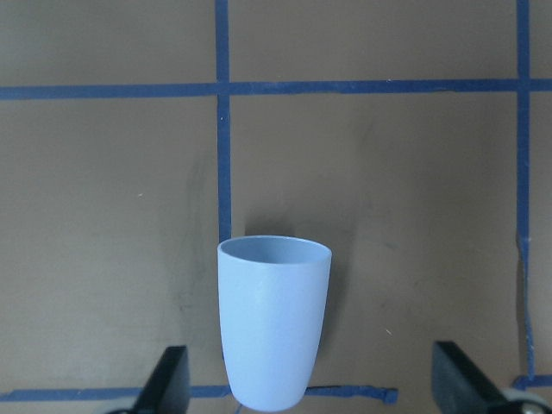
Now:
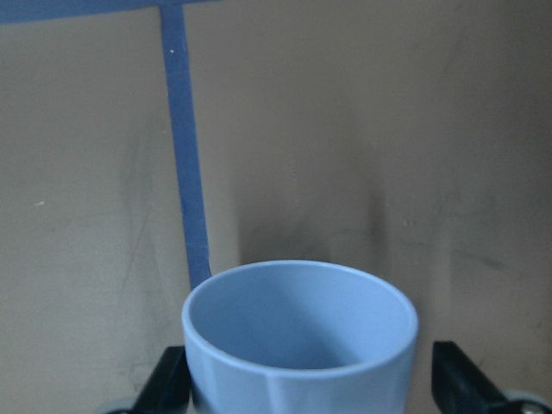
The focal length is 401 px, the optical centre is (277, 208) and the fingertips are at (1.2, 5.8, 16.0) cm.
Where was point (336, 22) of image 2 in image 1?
[309, 112]
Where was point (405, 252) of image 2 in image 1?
[339, 235]
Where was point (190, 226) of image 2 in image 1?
[222, 213]
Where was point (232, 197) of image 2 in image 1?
[246, 199]
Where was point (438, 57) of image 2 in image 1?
[360, 131]
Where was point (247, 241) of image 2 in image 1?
[252, 224]
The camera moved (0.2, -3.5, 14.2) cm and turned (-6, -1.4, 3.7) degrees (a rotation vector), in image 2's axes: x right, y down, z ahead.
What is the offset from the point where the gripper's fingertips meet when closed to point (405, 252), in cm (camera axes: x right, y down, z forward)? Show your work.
Match in image 1: (339, 235)
Lens distortion: small
With the camera's turn undone = (339, 235) rotated by (6, 1.4, -3.7) degrees = (349, 189)
Disparity in y = 189 - 252 = -63 px
Pixels from centre = 189 - 208 = -19 px
Depth = (focal length · move down - pixels from centre · move ahead) / disparity = (401 · (-3.5) - (-19) · 14.2) / (-63) = (-1403.5 - (-269.8)) / (-63) = -1133.7 / (-63) = 18.0 cm
Right of the camera = (x - centre x) · depth / focal length = (405 - 277) · 18.0 / 401 = 5.7 cm
Down from the camera = (y - centre y) · depth / focal length = (252 - 208) · 18.0 / 401 = 2.0 cm
From the fingertips = (right, down, depth) - fingertips = (5.7, 2.0, 18.0) - (1.2, 5.8, 16.0) = (4.5, -3.8, 2.0) cm
Between the fingers? no
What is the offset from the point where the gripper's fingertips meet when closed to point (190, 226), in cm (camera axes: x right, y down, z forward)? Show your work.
Match in image 1: (222, 213)
Lens distortion: small
With the camera's turn undone = (222, 213) rotated by (6, 1.4, -3.7) degrees = (231, 174)
Disparity in y = 174 - 226 = -52 px
Pixels from centre = 174 - 208 = -34 px
Depth = (focal length · move down - pixels from centre · move ahead) / disparity = (401 · (-3.5) - (-34) · 14.2) / (-52) = (-1403.5 - (-482.8)) / (-52) = -920.7 / (-52) = 17.7 cm
Right of the camera = (x - centre x) · depth / focal length = (190 - 277) · 17.7 / 401 = -3.8 cm
Down from the camera = (y - centre y) · depth / focal length = (226 - 208) · 17.7 / 401 = 0.8 cm
From the fingertips = (right, down, depth) - fingertips = (-3.8, 0.8, 17.7) - (1.2, 5.8, 16.0) = (-5.0, -5.0, 1.7) cm
Between the fingers? no
